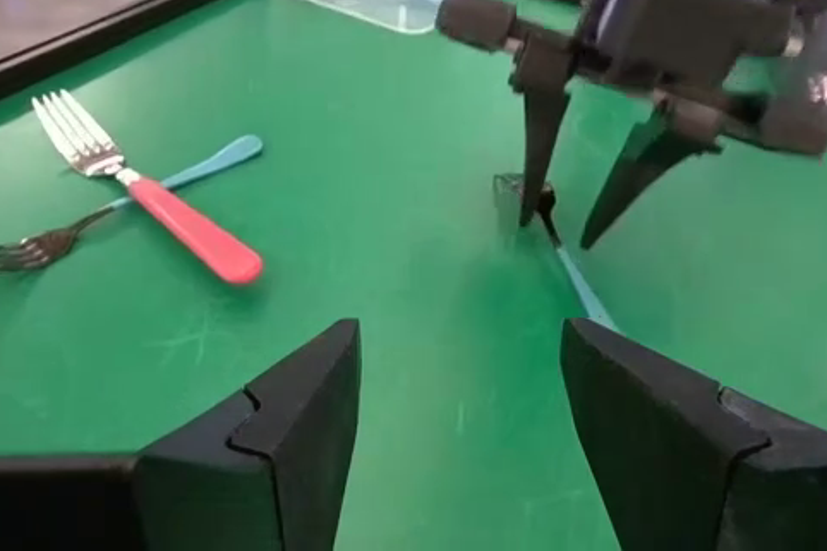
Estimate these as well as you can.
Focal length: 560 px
Q: If the pink fork at <84, 145> is struck on the side facing toward the handle at <213, 244>, which way does it get knocked from the camera's view, left or right?
A: left
Q: Moving the center of a region of interest from the pink fork at <84, 145> over to the handle at <213, 244>, is the horizontal move to the left or right?
A: right
